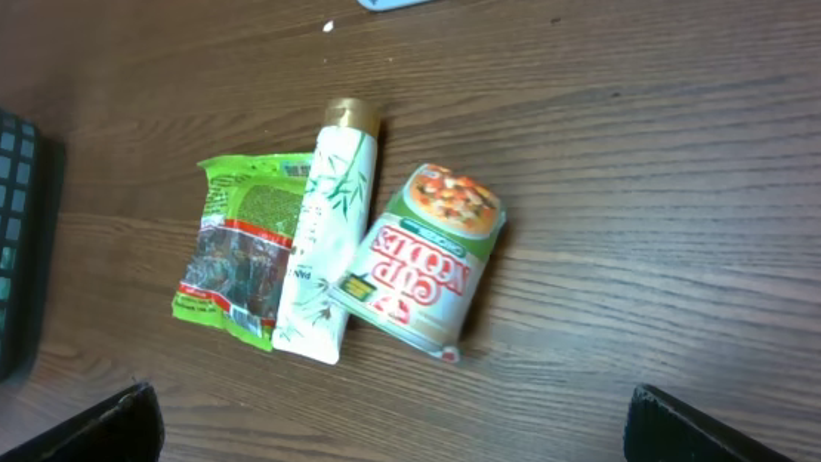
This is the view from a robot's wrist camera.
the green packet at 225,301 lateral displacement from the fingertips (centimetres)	15 to the left
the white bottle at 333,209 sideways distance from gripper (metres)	0.05 to the left
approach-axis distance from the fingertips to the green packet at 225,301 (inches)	11
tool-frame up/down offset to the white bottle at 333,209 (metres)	0.07 down
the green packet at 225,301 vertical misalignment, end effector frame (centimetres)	16 down
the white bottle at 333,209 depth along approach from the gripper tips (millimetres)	274
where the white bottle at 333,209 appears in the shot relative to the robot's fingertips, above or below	above
